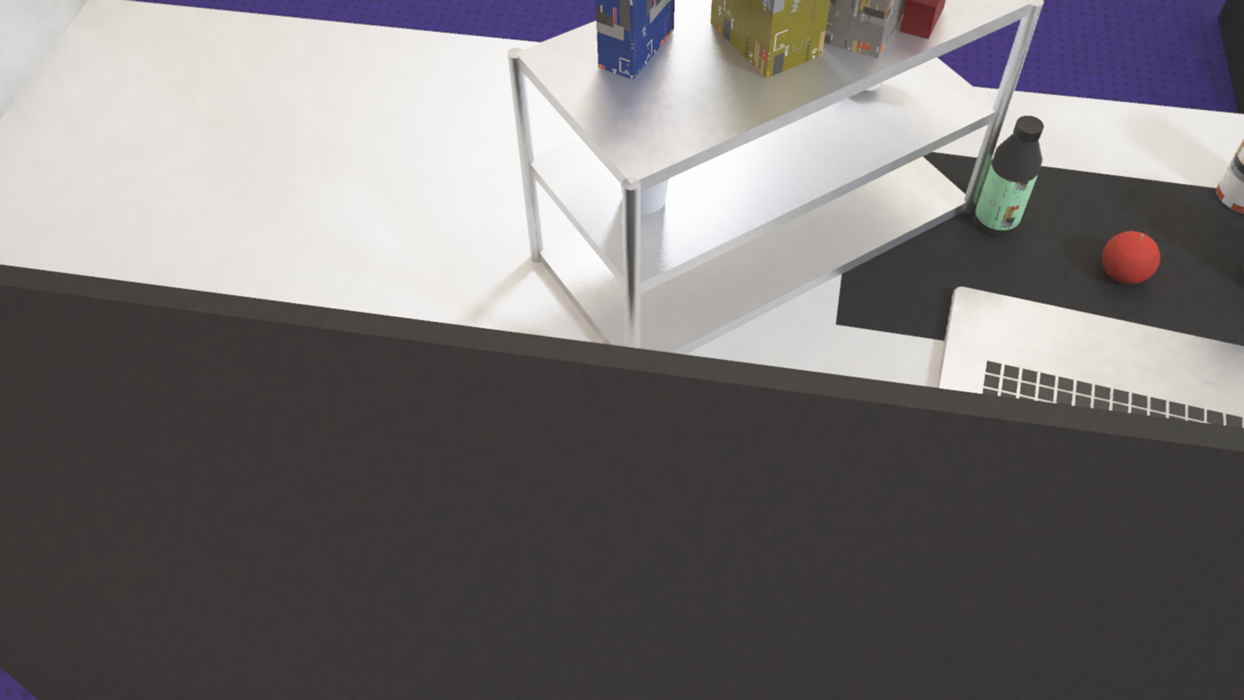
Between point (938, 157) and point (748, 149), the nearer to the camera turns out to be point (748, 149).
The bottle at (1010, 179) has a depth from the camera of 1.30 metres.
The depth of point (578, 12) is 3.09 metres.
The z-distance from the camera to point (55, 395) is 1.02 metres.
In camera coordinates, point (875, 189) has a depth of 1.41 metres.
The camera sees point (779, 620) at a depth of 1.12 metres.
